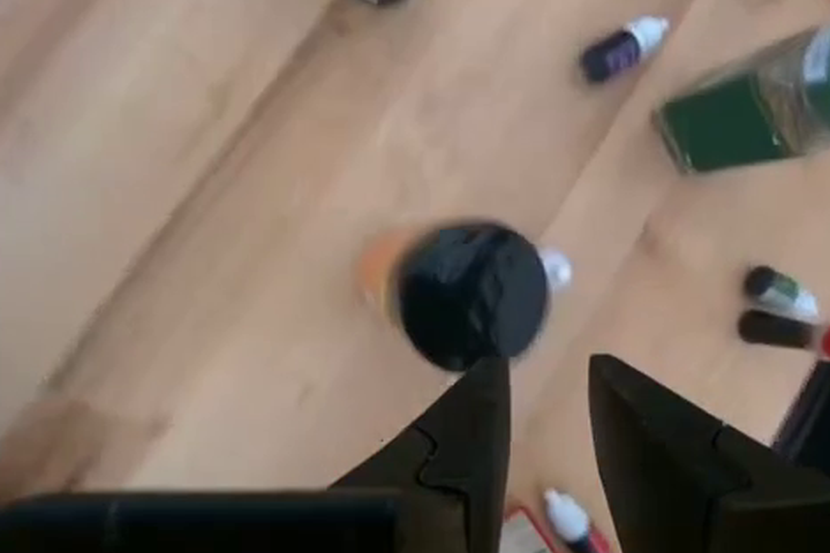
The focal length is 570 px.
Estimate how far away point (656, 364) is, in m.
0.323
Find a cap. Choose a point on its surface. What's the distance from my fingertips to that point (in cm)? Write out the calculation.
Where the fingertips would meet: at (553, 384), depth ≈ 11.0 cm
Cap: at (472, 294), depth ≈ 16.3 cm
Ahead = object depth - fingertip depth = 16.3 - 11.0 = 5.3 cm
Right of the fingertips ≈ -1.8 cm
Down from the fingertips ≈ -1.6 cm
Straight-line distance = sqrt(ahead^2 + right^2 + down^2) = sqrt(5.3^2 + (-1.8)^2 + (-1.6)^2) = 5.8 cm
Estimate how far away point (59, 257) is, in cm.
22.1
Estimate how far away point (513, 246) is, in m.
0.169
